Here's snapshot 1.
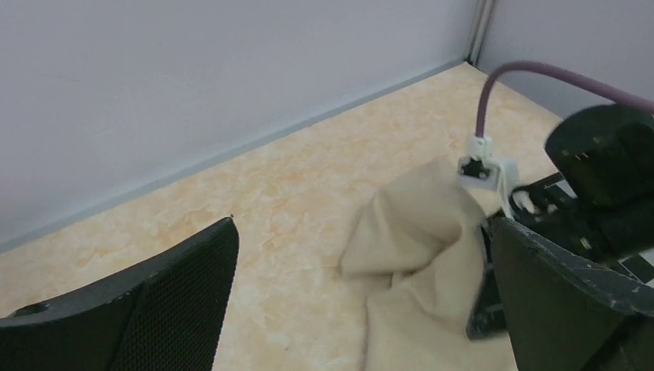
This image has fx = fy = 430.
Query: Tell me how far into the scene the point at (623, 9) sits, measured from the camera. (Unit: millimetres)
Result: Approximately 669 millimeters
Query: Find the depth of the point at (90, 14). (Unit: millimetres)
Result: Approximately 477 millimeters
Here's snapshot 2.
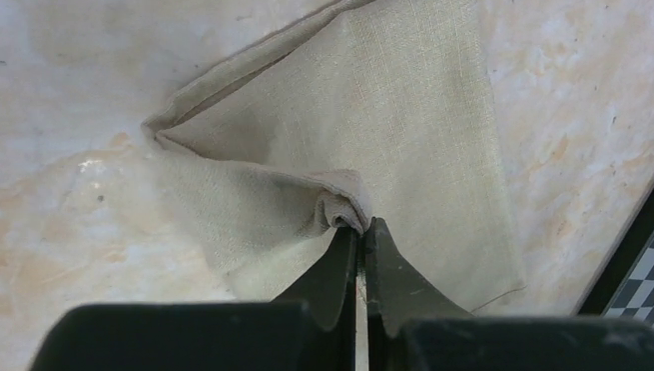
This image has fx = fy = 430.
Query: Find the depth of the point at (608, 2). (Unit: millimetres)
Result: Approximately 249 millimeters
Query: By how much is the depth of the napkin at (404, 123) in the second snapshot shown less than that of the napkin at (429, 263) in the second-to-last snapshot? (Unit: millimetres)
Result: 284 millimeters
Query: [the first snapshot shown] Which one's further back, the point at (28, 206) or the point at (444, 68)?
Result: The point at (444, 68)
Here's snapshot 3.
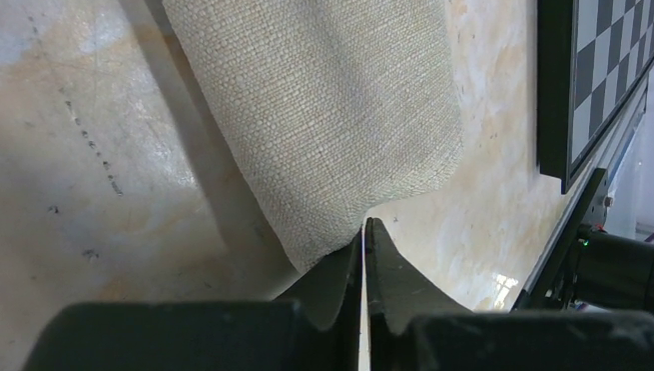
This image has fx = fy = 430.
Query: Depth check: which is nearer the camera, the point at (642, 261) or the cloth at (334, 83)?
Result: The cloth at (334, 83)
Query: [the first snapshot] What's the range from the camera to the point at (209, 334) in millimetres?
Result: Approximately 126 millimeters
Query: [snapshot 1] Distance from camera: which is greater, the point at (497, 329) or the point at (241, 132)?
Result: The point at (241, 132)
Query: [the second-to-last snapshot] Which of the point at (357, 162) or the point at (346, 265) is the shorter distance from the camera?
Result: The point at (346, 265)
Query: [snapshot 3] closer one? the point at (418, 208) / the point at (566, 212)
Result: The point at (418, 208)
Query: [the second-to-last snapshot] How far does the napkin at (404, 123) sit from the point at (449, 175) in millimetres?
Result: Approximately 51 millimeters
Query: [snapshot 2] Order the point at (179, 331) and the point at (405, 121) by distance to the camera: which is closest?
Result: The point at (179, 331)
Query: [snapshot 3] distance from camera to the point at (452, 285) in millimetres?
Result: Approximately 220 millimeters
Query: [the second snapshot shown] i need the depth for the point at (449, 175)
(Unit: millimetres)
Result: Approximately 252 millimeters
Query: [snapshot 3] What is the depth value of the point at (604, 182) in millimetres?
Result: Approximately 397 millimeters
